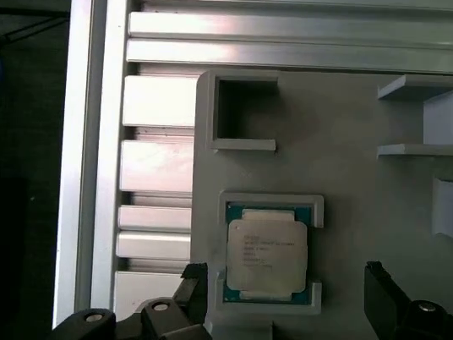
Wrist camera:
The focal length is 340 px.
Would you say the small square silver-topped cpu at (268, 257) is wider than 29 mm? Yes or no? yes
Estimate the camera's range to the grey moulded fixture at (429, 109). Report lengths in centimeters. 19 cm
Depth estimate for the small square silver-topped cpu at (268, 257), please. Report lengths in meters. 0.18 m
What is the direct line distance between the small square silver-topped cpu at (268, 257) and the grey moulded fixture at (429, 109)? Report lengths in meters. 0.12 m
